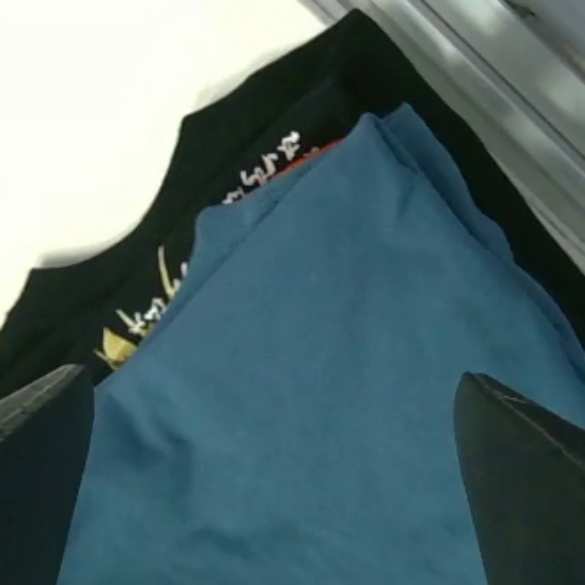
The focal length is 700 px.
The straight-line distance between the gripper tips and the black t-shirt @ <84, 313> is 200 mm.
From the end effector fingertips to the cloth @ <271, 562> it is 162 mm.
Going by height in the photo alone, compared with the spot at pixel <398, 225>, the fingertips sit lower.
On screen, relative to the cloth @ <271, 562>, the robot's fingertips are higher.
